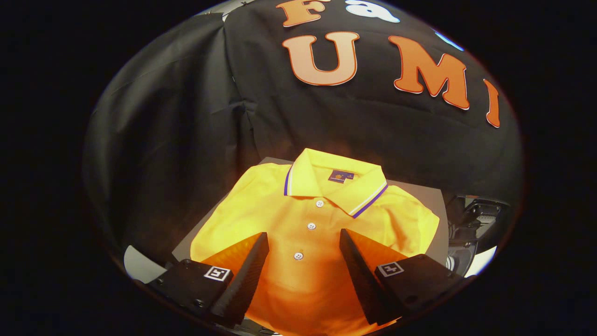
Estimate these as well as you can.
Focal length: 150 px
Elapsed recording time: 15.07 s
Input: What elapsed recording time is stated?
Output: 15.07 s
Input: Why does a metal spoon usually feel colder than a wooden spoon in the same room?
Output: Metal conducts heat away from the hand more quickly than wood does.
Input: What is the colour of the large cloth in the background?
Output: Black
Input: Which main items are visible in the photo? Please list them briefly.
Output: Polo shirt, decorative letters, gripper fingers, dark board
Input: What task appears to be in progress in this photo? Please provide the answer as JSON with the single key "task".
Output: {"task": "handling or folding a polo shirt"}
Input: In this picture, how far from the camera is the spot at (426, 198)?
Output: 21.8 cm
